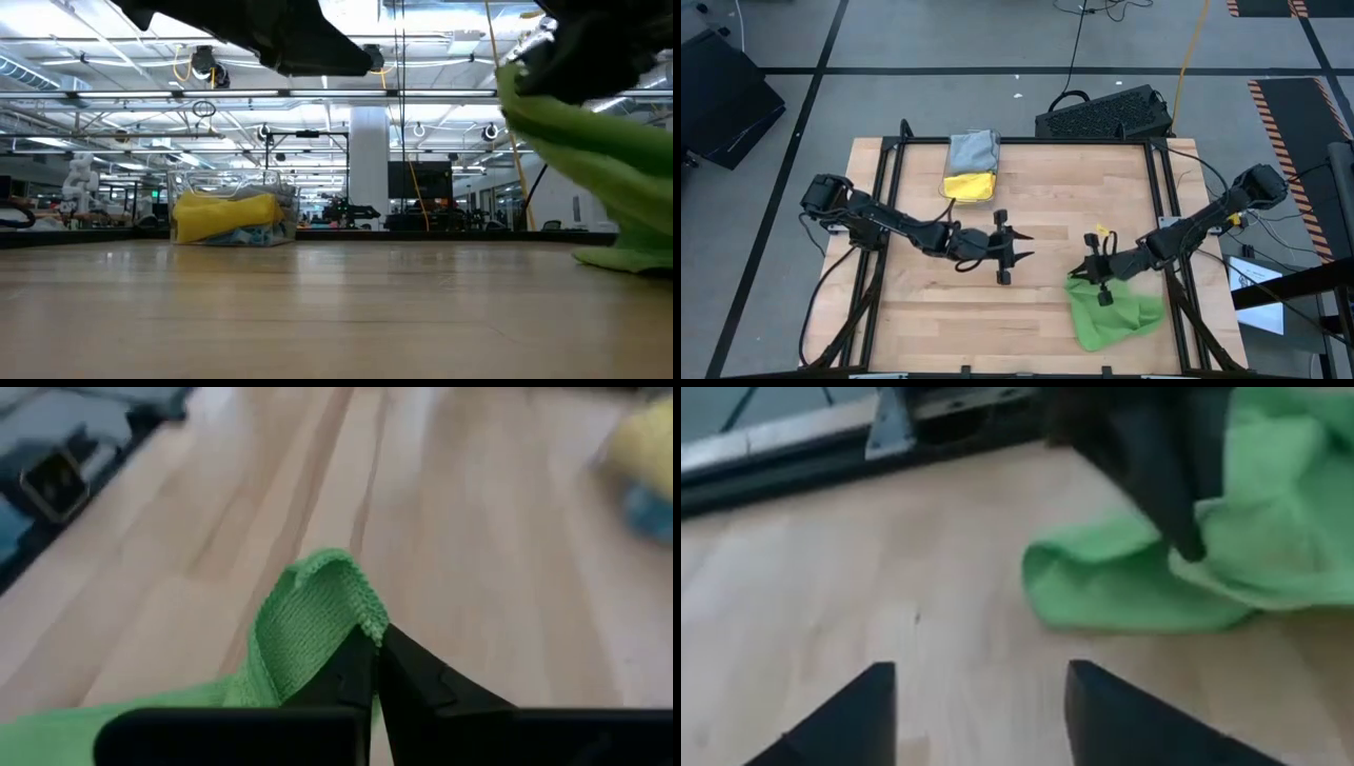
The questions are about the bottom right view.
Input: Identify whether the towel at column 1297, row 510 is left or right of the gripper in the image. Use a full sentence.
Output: To reach the towel at column 1297, row 510, the hand has to go right.
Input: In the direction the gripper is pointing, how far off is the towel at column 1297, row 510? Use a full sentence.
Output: The approach-axis offset between the TCP and the towel at column 1297, row 510 is 22.6 cm.
